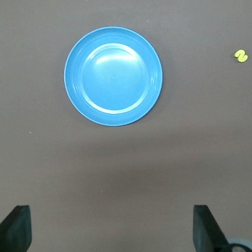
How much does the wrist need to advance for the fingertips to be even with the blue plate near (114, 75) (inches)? 16.3
